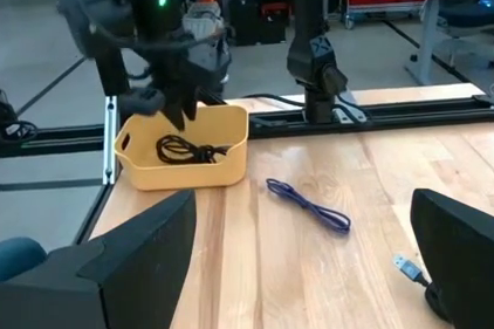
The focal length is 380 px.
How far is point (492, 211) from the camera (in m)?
0.499
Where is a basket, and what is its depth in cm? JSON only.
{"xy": [219, 129], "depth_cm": 63.5}
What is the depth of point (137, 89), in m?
0.463
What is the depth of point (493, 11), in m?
2.891
